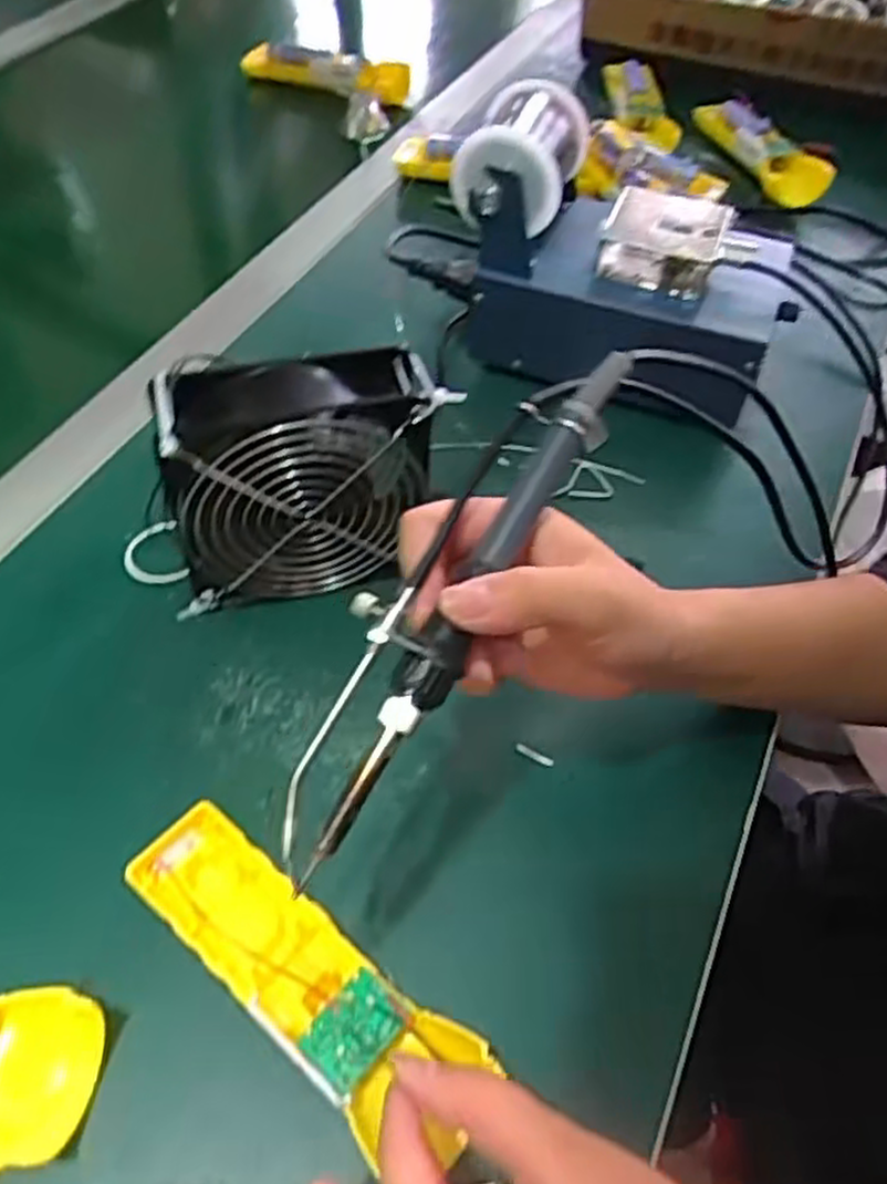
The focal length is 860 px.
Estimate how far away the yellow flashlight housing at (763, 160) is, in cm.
71.4
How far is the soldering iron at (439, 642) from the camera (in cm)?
29.5
